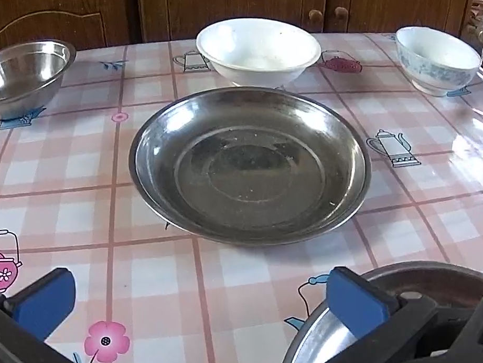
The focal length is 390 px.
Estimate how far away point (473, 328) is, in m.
0.07
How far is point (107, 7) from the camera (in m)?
0.70
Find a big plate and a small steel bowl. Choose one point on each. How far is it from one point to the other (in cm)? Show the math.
Big plate: pixel (245, 166), depth ≈ 36.5 cm
Small steel bowl: pixel (12, 83), depth ≈ 48.3 cm
Difference across the image ≈ 32.4 cm
Depth difference = 48.3 - 36.5 = 11.8 cm
Straight-line distance = sqrt(difference across the image^2 + depth difference^2) = sqrt(32.4^2 + 11.8^2) = 34.5 cm
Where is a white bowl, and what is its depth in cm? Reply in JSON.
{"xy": [438, 50], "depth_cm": 48.3}
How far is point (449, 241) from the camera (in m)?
0.29
